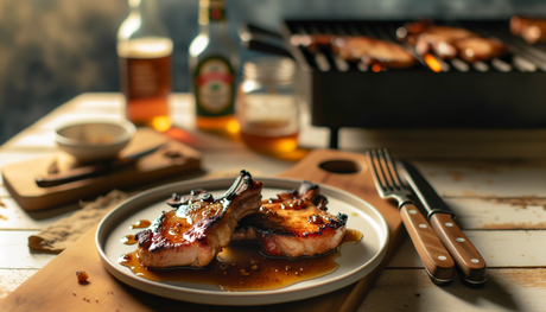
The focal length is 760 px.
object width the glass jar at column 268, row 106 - 0.08 m
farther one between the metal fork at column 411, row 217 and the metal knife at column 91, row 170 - The metal knife
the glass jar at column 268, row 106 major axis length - 0.13 m
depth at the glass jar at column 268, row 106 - 1.04 m
